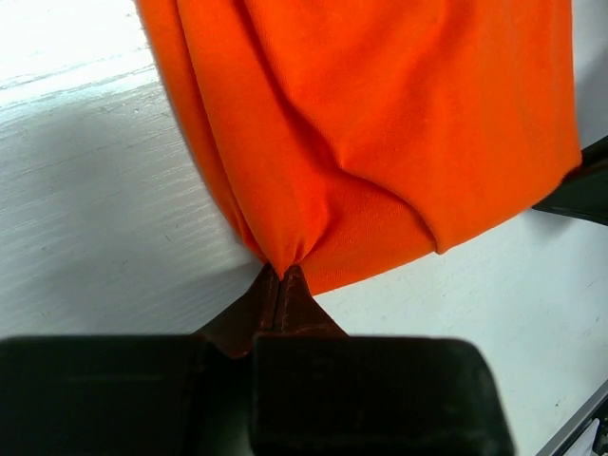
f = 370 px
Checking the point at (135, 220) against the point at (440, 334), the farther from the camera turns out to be the point at (440, 334).
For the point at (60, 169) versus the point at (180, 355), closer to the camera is the point at (180, 355).
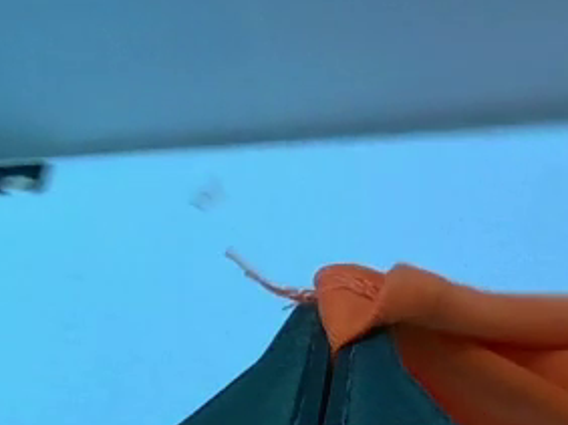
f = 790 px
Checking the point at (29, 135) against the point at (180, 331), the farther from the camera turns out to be the point at (29, 135).
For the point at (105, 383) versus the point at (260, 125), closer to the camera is the point at (105, 383).
